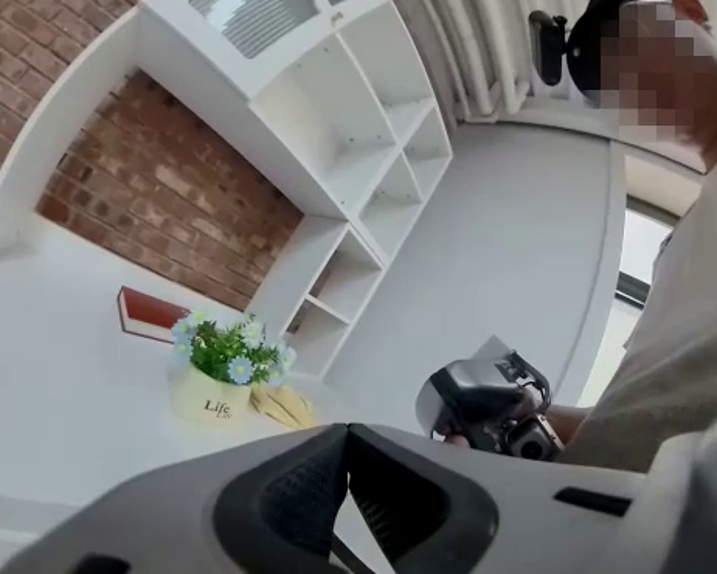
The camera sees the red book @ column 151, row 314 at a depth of 40.9 cm.
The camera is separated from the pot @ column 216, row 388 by 27.9 cm.
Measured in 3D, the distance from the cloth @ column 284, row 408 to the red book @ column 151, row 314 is 36.8 cm.
